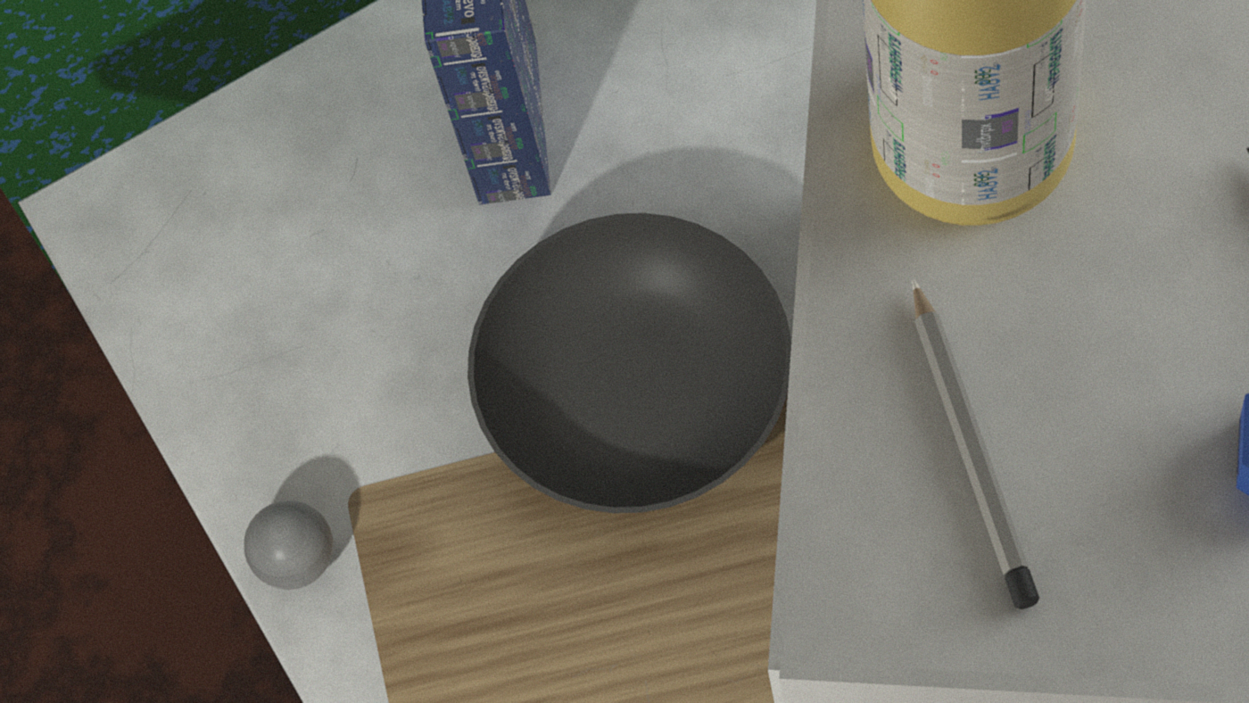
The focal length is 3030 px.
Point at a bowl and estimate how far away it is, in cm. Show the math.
Pixel: (629, 363)
Opposite edges: (629, 213), (629, 512)
Span in the image = 512 - 213 = 299 px
Actual span ~ 15.3 cm
Depth = focal length * actual span / span in the image = 3030 * 15.3 / 299 = 155.0 cm
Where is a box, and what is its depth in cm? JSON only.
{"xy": [491, 93], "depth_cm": 145.7}
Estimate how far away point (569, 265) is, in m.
1.519
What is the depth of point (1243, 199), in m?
0.950
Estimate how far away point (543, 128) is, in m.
1.571
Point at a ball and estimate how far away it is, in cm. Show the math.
Pixel: (288, 544)
Opposite edges: (244, 545), (333, 545)
Span in the image = 333 - 244 = 89 px
Actual span ~ 4.3 cm
Depth = focal length * actual span / span in the image = 3030 * 4.3 / 89 = 146.4 cm
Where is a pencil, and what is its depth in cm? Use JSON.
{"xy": [974, 453], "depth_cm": 91.8}
